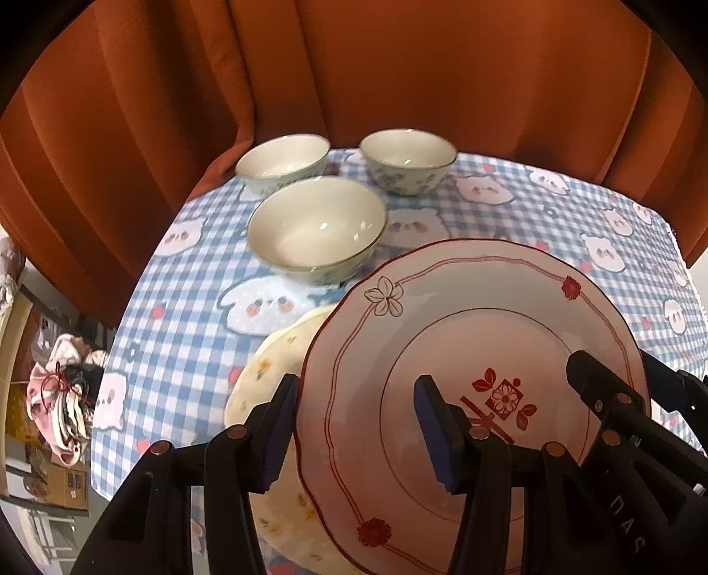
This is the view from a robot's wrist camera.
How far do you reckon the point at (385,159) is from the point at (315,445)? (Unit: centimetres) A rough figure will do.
37 centimetres
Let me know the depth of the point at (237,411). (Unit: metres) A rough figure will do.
I'd estimate 0.18 metres.
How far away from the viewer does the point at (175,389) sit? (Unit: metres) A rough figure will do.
0.23 metres from the camera.
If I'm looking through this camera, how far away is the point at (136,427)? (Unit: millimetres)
Estimated at 203 millimetres.
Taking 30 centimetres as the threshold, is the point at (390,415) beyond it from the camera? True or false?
False
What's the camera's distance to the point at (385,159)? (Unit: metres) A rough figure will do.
It's 0.34 metres away.
